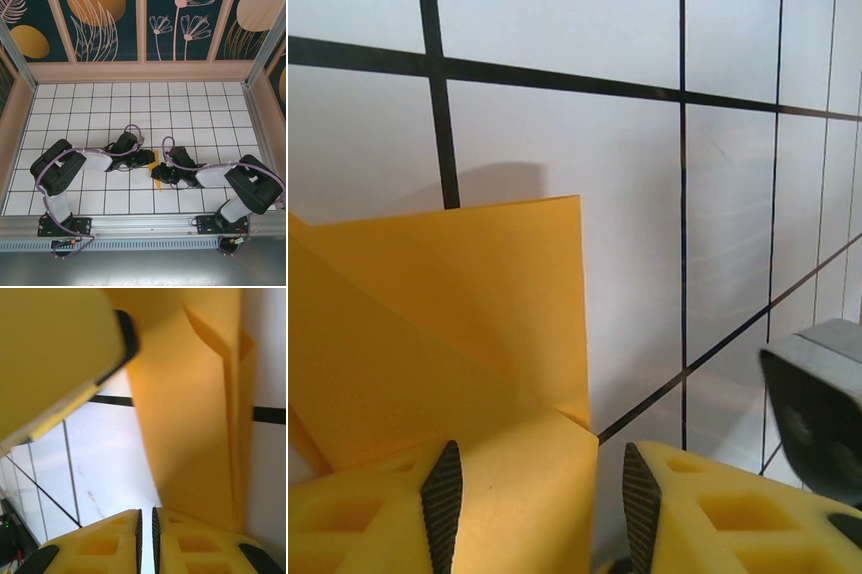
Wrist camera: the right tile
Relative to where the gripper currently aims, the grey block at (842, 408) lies 0.063 metres to the right and 0.006 metres up.
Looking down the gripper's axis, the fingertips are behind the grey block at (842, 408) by 0.009 metres.
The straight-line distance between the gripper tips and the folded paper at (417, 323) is 0.037 metres.
